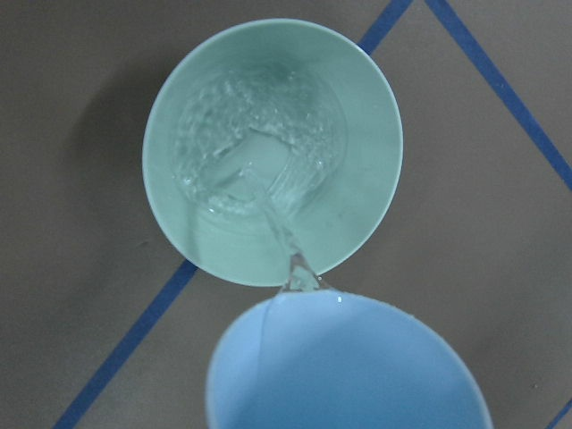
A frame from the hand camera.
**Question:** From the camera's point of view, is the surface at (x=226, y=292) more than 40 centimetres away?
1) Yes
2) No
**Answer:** 2)

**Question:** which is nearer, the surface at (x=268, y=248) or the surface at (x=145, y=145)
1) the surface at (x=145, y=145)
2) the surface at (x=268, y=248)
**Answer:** 1)

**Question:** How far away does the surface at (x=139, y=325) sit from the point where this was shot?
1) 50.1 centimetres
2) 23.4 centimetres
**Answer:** 2)

